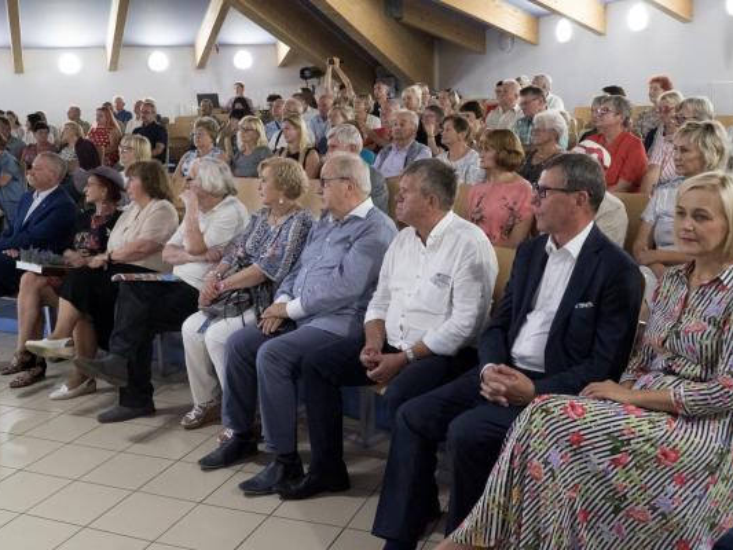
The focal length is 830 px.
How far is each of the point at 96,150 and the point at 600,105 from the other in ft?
14.5

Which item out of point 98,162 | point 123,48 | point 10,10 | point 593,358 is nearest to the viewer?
point 593,358

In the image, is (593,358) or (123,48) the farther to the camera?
(123,48)

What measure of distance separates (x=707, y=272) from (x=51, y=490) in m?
2.32

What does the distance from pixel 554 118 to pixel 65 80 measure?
12.0m

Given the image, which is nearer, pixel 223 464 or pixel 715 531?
pixel 715 531

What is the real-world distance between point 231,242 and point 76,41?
11.2m

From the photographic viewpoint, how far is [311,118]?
708 cm

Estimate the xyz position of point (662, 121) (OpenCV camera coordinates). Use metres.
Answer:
(1.65, -0.85, 4.64)

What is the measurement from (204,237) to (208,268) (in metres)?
0.14

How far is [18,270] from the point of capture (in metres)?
4.47

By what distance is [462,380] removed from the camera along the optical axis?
8.02 ft

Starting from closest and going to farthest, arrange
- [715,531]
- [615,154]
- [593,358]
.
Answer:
[715,531] → [593,358] → [615,154]

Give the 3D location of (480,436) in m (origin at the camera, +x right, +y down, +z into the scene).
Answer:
(0.29, 0.42, 2.15)

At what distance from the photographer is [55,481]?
10.1 ft

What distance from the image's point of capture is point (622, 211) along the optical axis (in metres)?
3.23

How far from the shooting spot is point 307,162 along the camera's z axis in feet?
16.7

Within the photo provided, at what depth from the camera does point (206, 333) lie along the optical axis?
11.1 feet

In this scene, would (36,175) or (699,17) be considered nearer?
(36,175)

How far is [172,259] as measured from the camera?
3.79m

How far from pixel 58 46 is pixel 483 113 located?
9.47m

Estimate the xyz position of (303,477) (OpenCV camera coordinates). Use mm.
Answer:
(-223, 714, 2935)

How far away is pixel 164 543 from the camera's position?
2.58 m
